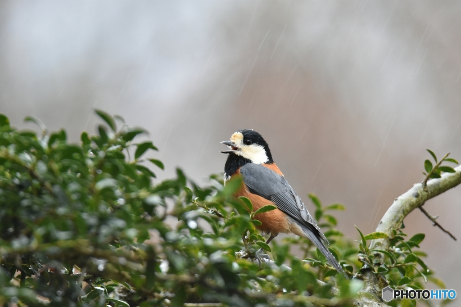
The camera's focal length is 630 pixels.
### Give me the depth of the bird seen at <270, 191>. Use cm.
roughly 42.5 cm

